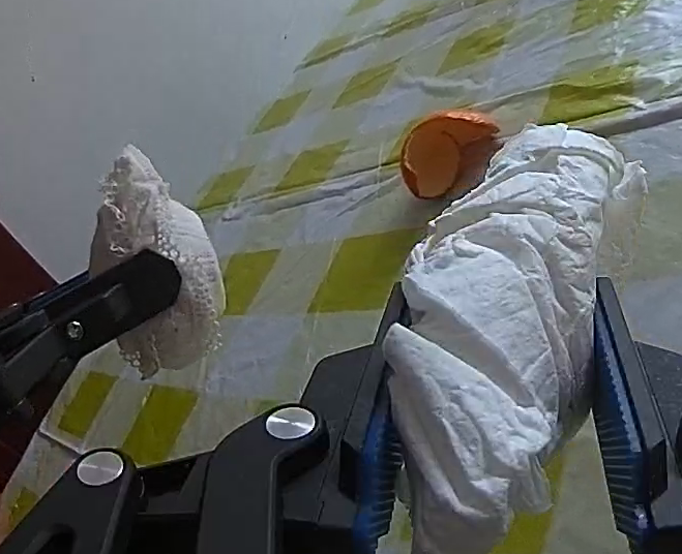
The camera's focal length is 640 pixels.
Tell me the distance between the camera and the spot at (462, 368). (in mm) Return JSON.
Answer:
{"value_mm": 98}
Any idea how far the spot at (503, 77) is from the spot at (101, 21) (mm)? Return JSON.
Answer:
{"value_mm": 557}
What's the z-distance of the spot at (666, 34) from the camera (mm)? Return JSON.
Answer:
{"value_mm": 315}
